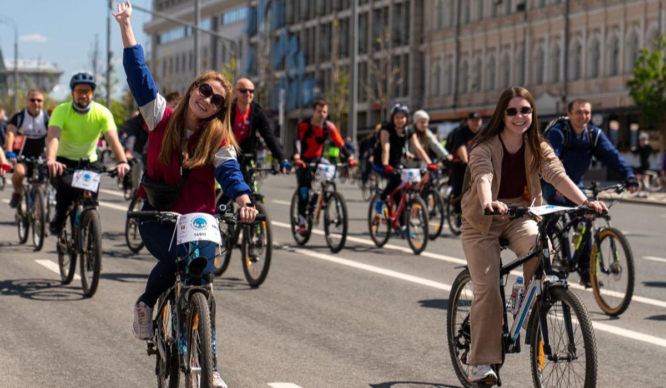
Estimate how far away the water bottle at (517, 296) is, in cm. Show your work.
Endpoints: (522, 276), (513, 316)
Actual size ~ 20.7 cm
Size in pixels = sqrt((522 - 513)**2 + (316 - 276)**2) = 41 px
Focal length ~ 1260 px
Distance = focal length * actual size / size in pixels = 1260 * 20.7 / 41 = 636.1 cm
